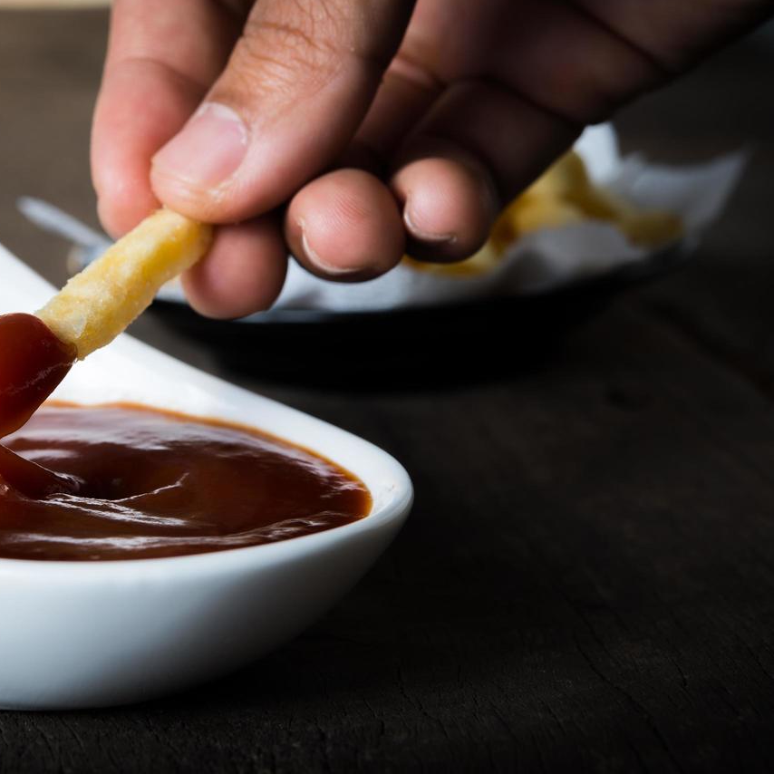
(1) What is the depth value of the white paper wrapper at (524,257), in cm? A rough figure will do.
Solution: Somewhere near 39 cm.
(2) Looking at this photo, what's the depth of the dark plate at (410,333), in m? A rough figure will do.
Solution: Somewhere near 0.39 m.
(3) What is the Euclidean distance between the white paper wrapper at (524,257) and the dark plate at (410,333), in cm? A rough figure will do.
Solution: I'd say 3 cm.
